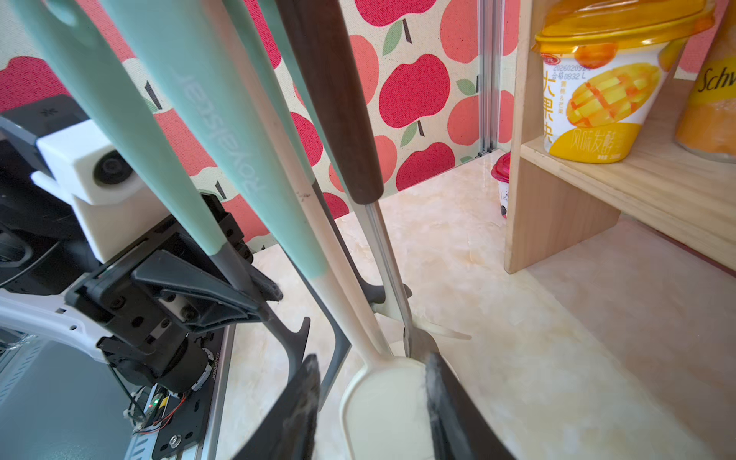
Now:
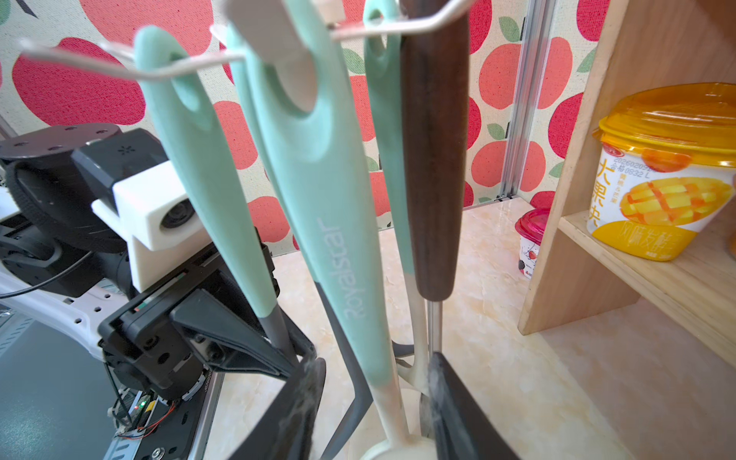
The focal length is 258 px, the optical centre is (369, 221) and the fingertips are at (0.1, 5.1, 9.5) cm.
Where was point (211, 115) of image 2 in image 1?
[94, 32]
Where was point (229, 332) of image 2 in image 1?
[191, 283]
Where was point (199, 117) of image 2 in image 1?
[79, 32]
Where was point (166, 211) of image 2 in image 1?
[95, 161]
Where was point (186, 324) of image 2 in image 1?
[148, 280]
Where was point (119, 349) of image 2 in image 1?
[89, 315]
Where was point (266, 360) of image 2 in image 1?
[231, 302]
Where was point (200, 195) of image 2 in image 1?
[106, 122]
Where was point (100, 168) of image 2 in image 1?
[21, 128]
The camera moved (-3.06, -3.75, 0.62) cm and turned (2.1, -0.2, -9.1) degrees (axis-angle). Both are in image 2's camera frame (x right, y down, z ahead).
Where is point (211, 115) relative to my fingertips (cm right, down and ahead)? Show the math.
In image 1: (94, 32)
Lens distortion: small
Corrected for the turn = (94, 32) rotated by (-2.1, 0.2, 9.1) degrees = (135, 7)
Parallax in y = 7 - 115 = -108 px
Pixels from centre = 7 - 221 = -214 px
Depth = (focal length * move down - pixels from centre * move ahead) / parallax = (258 * (-3.75) - (-214) * 0.62) / (-108) = (-967.5 - (-132.68)) / (-108) = -834.82 / (-108) = 7.7 cm
Right of the camera: about -4.8 cm
Down from the camera: about -3.0 cm
Offset = (right, down, depth) - fingertips = (-4.8, -3.0, 7.7) - (0.1, 5.1, 9.5) = (-4.9, -8.1, -1.8) cm
If I closed now, would that point be between the fingertips? no
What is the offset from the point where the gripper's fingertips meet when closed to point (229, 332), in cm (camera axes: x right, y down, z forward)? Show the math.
In image 1: (191, 283)
Lens distortion: small
Corrected for the turn = (191, 283) rotated by (-2.1, 0.2, 9.1) degrees = (183, 264)
Parallax in y = 264 - 332 = -68 px
Pixels from centre = 264 - 221 = 43 px
Depth = (focal length * move down - pixels from centre * move ahead) / parallax = (258 * (-3.75) - 43 * 0.62) / (-68) = (-967.5 - 26.66) / (-68) = -994.16 / (-68) = 14.6 cm
Right of the camera: about -8.0 cm
Down from the camera: about 5.9 cm
Offset = (right, down, depth) - fingertips = (-8.0, 5.9, 14.6) - (0.1, 5.1, 9.5) = (-8.1, 0.8, 5.1) cm
If I closed now, would that point be between the fingertips? no
